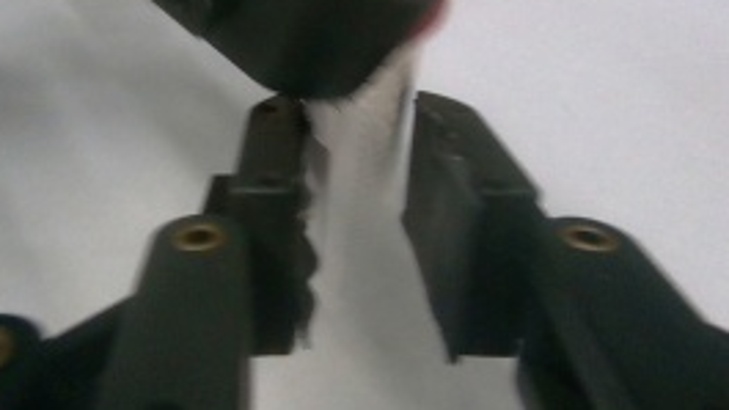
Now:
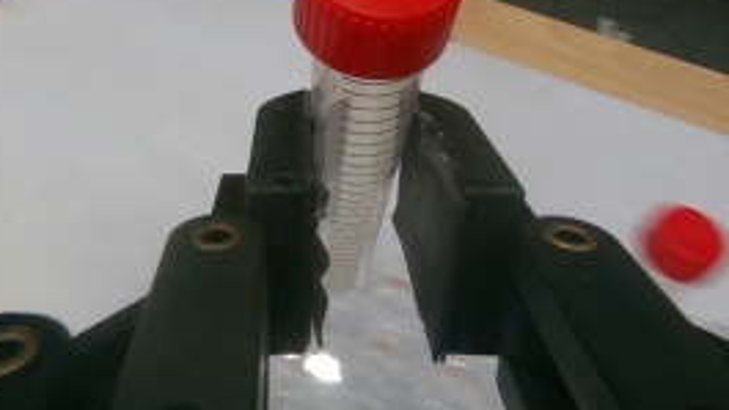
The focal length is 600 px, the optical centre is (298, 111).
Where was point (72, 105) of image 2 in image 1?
[517, 41]
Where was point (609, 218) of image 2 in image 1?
out of view
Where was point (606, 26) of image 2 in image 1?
out of view
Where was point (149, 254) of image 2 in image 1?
hidden
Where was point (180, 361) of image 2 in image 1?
on the gripper
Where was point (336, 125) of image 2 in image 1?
moved
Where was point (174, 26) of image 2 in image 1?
out of view
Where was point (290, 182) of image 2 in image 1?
on the gripper
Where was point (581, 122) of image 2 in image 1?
out of view
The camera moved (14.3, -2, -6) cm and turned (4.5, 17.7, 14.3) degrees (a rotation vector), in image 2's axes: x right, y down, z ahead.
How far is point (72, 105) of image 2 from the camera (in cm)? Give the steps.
Match in image 1: (517, 41)
Lens distortion: small
With the camera's turn undone = (517, 41) rotated by (-4.5, -17.7, -14.3) degrees = (307, 65)
Disparity in x = 307 − 72 = 235 px
Pixels from centre = 307 − 298 = 9 px
Depth = (focal length × move right − pixels from centre × move ahead) ÷ disparity = (600 × 14.3 − 9 × (-6)) ÷ 235 = (8580 − (-54)) ÷ 235 = 8634 ÷ 235 = 36.7 cm
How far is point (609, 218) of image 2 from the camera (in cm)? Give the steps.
Match in image 1: out of view, so can't triangulate
Depth ≈ 32.4 cm
